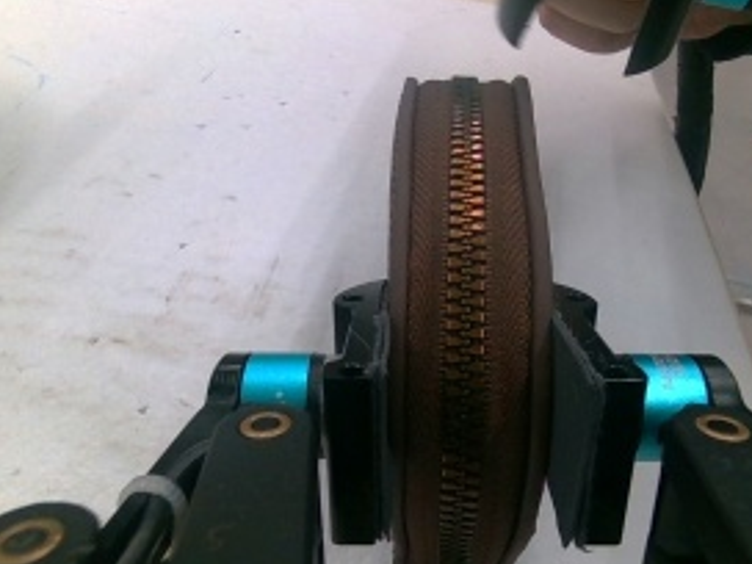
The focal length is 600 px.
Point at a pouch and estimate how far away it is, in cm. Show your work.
Position in the image: (463, 327)
Edge pixels: (388, 333), (548, 333)
Size in the image = 548 - 388 = 160 px
Real size ≈ 2.4 cm
Depth = focal length · real size / size in the image = 600 · 2.4 / 160 = 9.0 cm
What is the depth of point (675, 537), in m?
0.073
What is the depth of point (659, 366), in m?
0.085
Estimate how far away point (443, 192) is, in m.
0.095
